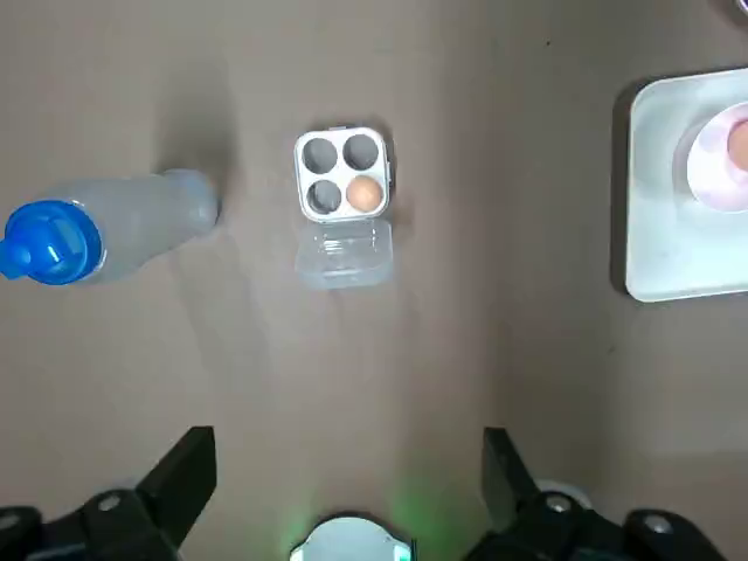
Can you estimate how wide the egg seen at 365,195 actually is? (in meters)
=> 0.041
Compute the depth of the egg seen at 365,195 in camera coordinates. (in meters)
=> 0.512
